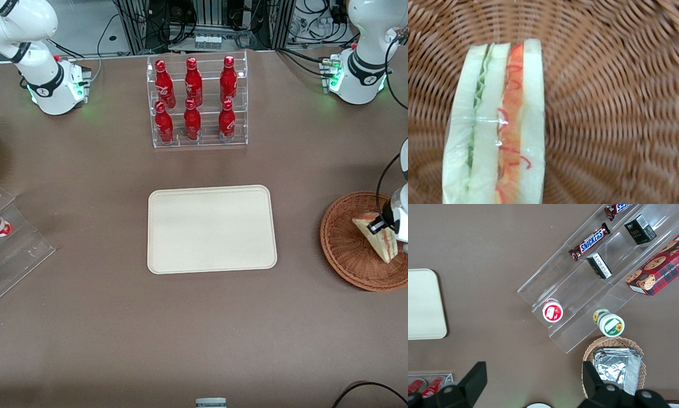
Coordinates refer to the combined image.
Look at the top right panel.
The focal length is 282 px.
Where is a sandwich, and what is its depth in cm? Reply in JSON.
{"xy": [497, 162], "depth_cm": 13.2}
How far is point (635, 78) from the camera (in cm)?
23.4
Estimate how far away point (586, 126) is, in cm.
24.3
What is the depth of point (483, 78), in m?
0.156
